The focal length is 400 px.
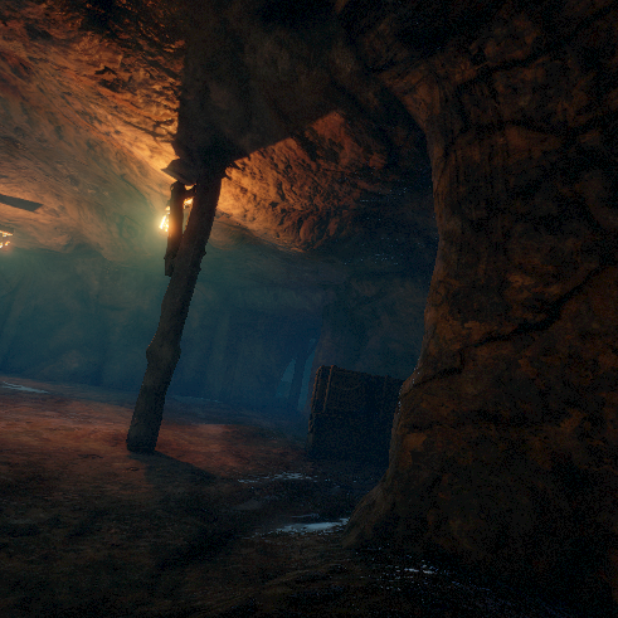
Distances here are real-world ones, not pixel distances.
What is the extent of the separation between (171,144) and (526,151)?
5438mm

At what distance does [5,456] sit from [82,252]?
1273cm

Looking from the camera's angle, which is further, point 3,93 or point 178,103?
point 3,93

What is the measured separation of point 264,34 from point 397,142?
2130mm

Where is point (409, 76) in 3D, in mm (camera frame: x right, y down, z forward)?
(1142, -2602, 4461)

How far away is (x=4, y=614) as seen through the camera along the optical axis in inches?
75.7

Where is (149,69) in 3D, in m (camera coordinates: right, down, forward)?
(-2.02, -3.07, 5.46)

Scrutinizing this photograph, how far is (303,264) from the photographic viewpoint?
13310mm

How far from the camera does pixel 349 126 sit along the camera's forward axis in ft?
18.3

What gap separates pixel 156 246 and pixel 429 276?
852 cm

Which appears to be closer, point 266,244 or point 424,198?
point 424,198

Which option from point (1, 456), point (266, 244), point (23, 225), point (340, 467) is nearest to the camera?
point (1, 456)

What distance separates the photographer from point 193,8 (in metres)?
4.71

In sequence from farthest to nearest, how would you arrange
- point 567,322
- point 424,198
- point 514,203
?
point 424,198
point 514,203
point 567,322

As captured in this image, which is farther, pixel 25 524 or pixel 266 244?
pixel 266 244

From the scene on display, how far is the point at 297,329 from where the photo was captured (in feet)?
68.8

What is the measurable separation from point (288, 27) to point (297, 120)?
117 centimetres

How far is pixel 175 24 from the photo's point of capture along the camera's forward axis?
4883 millimetres

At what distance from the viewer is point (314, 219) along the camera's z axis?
8.91 m

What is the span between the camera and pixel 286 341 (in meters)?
21.4

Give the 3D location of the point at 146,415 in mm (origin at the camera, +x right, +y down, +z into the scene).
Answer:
(-2231, 1497, 5833)

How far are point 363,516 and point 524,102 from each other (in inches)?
152

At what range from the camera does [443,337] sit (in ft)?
12.1
